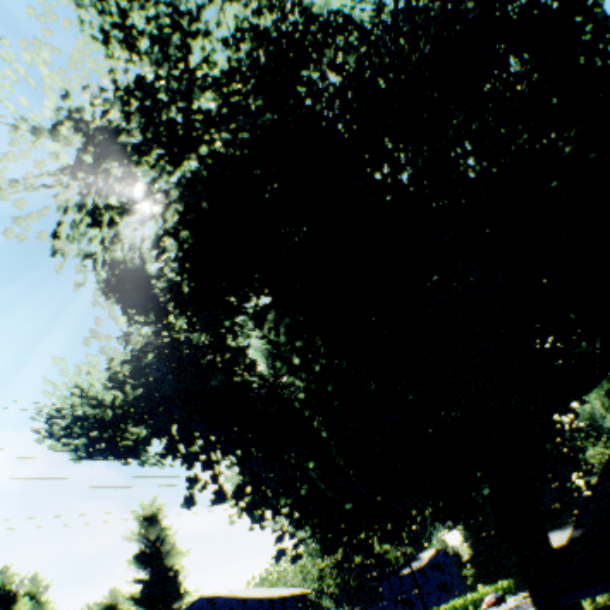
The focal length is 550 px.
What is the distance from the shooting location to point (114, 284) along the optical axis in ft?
46.4

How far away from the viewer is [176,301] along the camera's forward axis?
13.7 meters

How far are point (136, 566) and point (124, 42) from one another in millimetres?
68220

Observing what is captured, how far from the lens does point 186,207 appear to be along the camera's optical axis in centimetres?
1278

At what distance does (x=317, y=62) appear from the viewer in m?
15.3

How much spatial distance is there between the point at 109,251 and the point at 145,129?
3318 mm

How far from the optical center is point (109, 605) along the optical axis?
7181cm

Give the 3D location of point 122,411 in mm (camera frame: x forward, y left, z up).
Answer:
(16185, 5201, -3138)

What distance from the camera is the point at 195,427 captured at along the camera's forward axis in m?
9.25

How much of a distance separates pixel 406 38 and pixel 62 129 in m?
8.42

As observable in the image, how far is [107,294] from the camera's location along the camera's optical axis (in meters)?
14.5

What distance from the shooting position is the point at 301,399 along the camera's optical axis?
12.4 metres

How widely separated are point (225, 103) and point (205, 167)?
380 centimetres

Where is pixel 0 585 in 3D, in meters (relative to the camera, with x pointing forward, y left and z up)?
(42.22, 22.91, -21.37)

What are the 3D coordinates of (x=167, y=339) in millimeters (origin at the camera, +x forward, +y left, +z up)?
(17243, 4150, -1122)

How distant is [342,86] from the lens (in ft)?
58.7

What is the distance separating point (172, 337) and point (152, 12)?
8800mm
